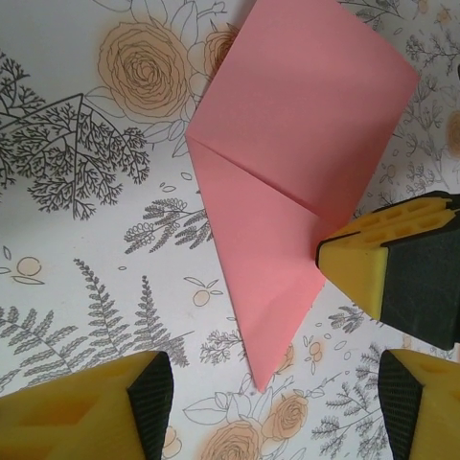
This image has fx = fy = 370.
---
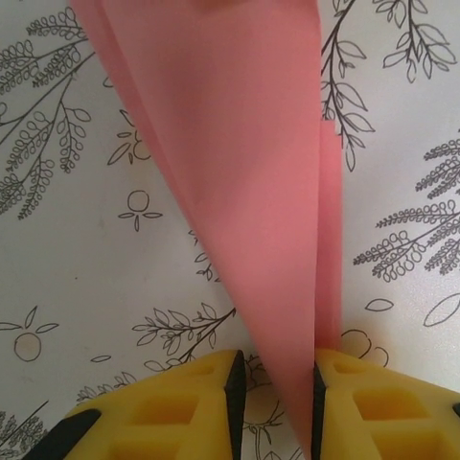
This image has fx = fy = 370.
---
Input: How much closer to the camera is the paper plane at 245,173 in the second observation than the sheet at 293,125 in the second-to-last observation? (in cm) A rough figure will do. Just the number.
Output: 11
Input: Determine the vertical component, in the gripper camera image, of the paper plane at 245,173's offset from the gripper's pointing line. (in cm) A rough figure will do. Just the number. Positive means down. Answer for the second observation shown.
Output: -5
